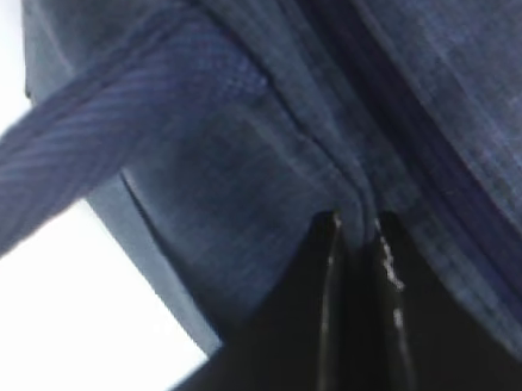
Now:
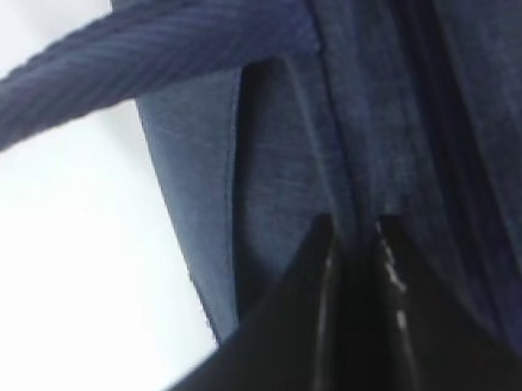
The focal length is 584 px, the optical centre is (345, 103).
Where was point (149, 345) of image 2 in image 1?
out of view
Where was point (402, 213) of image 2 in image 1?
moved
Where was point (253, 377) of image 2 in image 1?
on the gripper
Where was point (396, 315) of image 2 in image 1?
on the gripper
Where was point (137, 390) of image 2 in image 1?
out of view
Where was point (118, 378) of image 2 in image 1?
out of view
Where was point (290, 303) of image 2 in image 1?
on the gripper
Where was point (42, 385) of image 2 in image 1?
out of view
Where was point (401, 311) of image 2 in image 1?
on the gripper
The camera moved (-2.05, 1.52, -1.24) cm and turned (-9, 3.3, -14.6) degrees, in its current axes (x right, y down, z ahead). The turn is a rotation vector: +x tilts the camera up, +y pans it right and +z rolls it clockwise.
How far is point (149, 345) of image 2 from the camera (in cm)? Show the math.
In image 1: out of view, so can't triangulate
Estimated depth ≈ 29.5 cm
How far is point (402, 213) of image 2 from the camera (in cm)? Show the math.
In image 1: it moved, so can't triangulate
Estimated depth ≈ 10.9 cm
